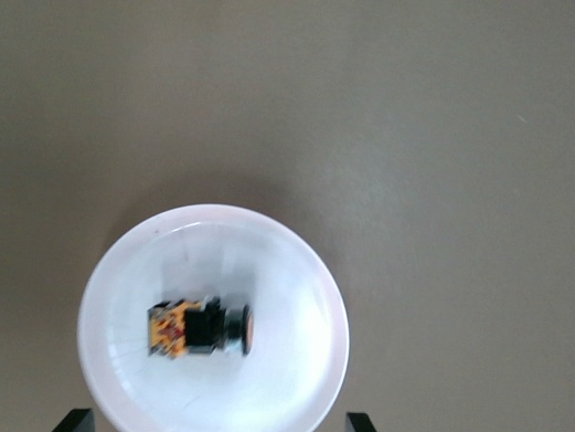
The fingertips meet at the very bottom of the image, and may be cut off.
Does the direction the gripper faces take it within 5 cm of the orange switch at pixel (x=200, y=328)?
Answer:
Yes.
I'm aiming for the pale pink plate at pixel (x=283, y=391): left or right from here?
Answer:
Right.
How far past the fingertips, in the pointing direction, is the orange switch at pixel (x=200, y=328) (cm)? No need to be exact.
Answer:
About 12 cm.
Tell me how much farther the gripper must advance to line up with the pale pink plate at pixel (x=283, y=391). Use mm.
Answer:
About 137 mm.
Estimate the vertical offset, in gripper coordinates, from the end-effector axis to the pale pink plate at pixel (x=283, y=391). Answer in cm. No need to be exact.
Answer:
5 cm down.
